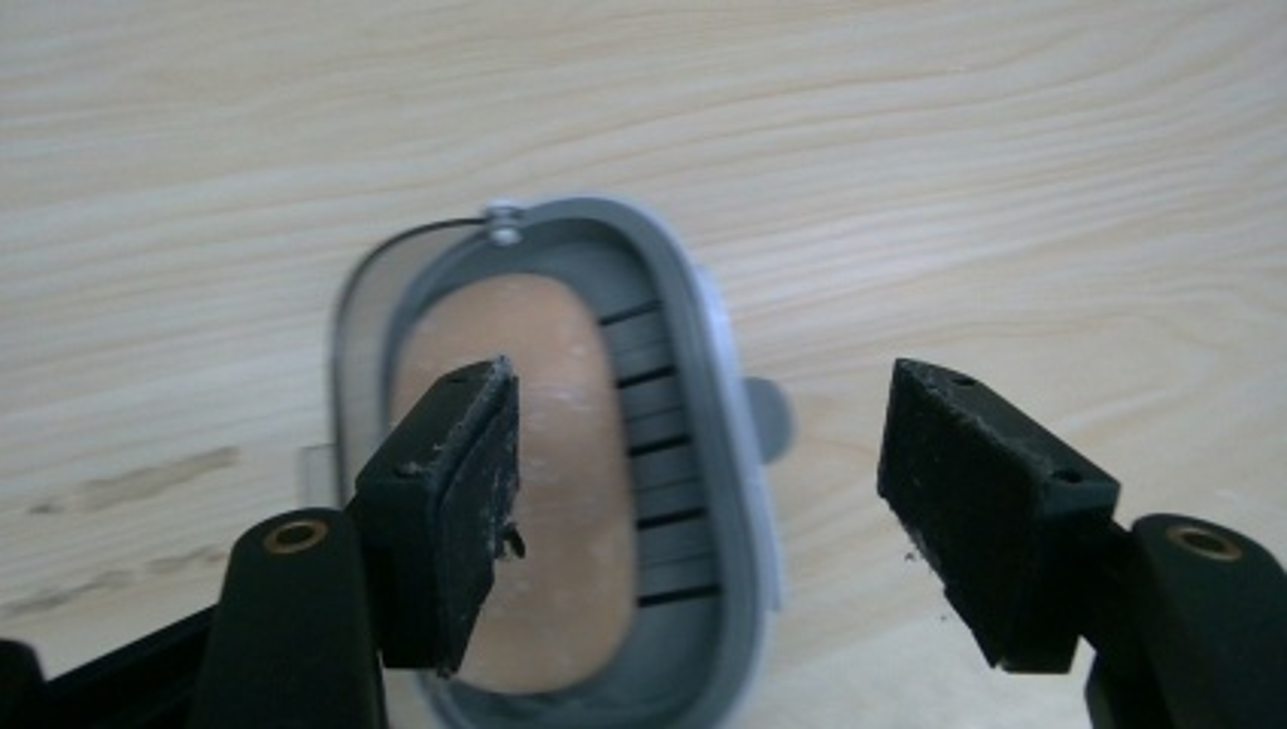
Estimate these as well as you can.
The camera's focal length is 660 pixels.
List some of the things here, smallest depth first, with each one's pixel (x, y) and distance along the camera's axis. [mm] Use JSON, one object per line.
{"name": "beige soap bar", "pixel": [553, 615], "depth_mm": 136}
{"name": "gray plastic soap dish", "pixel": [696, 432], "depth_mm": 145}

